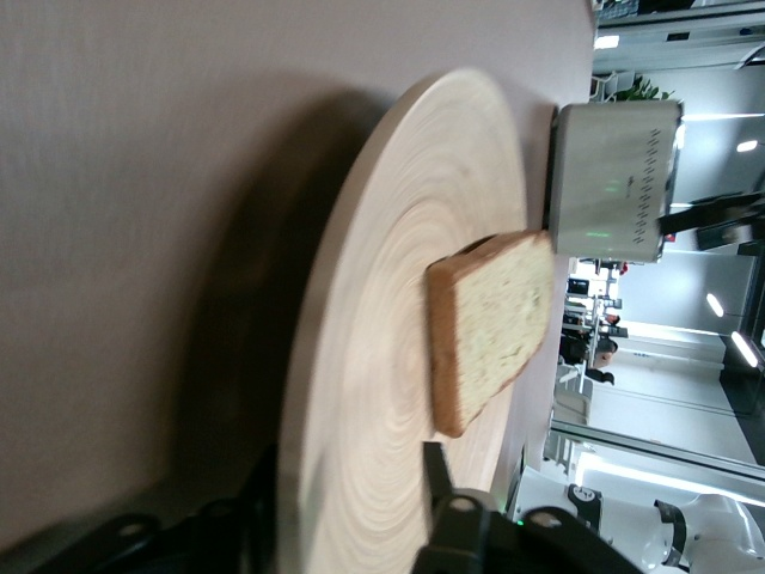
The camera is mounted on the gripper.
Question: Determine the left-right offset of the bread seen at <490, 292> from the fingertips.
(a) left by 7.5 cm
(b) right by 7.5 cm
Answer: b

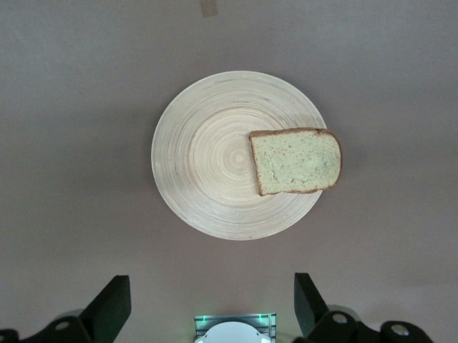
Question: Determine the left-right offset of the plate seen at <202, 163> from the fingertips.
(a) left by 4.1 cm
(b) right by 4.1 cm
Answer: a

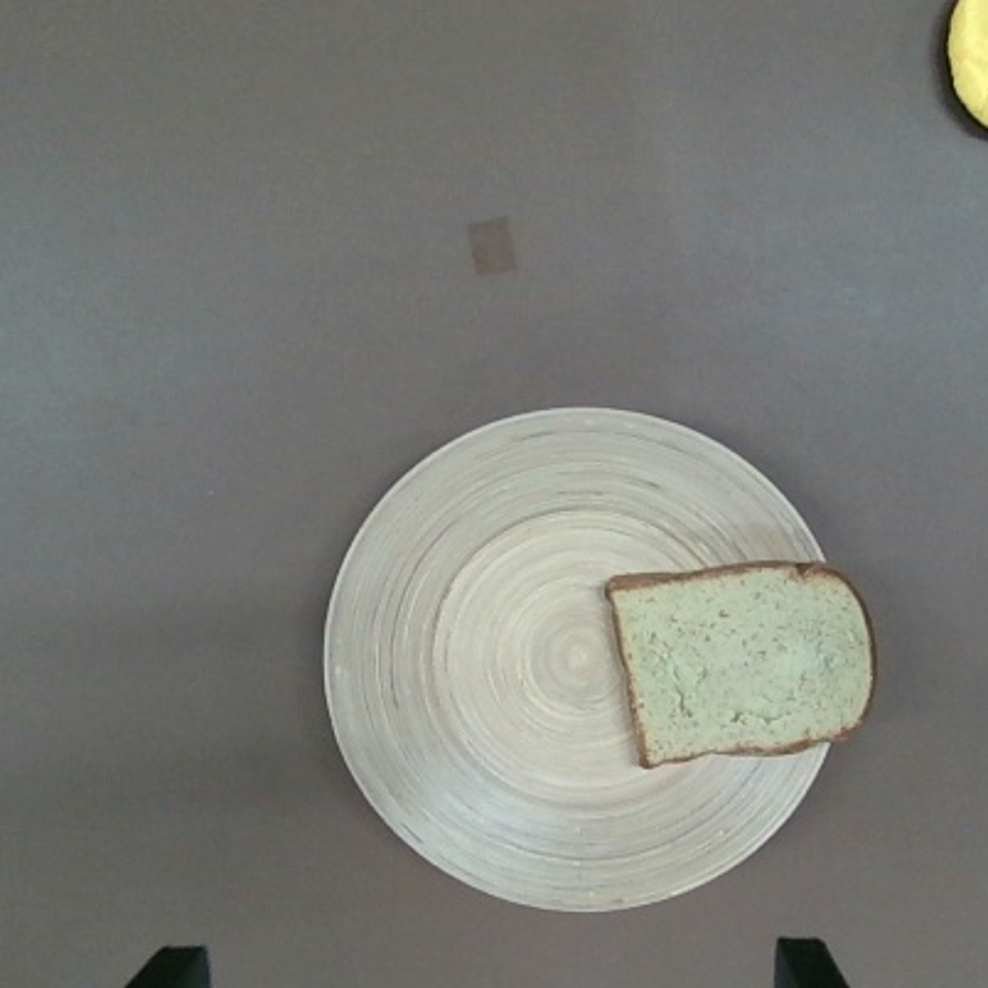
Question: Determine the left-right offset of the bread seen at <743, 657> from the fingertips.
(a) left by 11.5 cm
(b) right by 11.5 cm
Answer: b

